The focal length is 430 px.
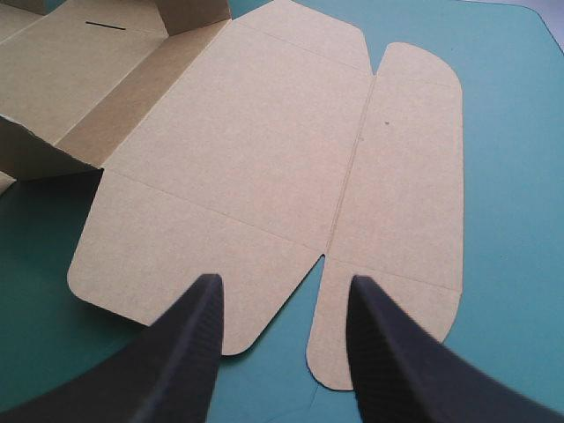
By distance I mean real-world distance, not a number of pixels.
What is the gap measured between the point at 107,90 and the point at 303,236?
279 millimetres

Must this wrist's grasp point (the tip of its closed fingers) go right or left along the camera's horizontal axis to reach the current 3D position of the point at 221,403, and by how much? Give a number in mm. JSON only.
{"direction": "left", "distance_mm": 36}

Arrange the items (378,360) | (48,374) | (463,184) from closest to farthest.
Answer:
(378,360), (48,374), (463,184)

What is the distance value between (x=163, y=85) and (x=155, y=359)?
0.40 m

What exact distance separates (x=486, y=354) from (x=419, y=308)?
1.90 inches

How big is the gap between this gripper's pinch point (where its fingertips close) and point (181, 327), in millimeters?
40

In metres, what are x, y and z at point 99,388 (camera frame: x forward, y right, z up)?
(0.067, -0.028, -0.030)

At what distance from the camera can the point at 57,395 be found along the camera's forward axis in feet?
0.21

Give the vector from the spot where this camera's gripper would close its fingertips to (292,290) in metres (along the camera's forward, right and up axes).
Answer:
(0.183, 0.006, -0.037)

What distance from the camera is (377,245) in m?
0.34

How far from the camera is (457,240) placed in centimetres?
34.8

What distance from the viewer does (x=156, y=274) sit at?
294 mm

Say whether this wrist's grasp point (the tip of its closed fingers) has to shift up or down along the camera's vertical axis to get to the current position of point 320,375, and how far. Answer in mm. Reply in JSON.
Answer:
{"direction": "down", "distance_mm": 81}

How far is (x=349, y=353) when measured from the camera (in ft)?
0.39

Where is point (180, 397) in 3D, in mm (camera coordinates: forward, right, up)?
(76, -18, -36)

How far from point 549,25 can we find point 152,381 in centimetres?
75.3

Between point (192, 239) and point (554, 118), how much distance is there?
40.9 cm

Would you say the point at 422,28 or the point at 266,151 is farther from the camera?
the point at 422,28

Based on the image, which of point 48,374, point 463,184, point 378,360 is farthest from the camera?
point 463,184

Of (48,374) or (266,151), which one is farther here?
(266,151)

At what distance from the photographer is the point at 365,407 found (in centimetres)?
10.2

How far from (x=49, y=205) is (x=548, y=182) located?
0.43 meters

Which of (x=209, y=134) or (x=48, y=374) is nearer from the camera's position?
(x=48, y=374)

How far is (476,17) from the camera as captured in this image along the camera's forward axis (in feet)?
2.10

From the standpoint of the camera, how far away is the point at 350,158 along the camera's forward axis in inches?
16.05

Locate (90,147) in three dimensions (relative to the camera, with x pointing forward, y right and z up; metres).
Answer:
(0.375, -0.164, 0.037)

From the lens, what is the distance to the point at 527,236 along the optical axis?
0.36 meters
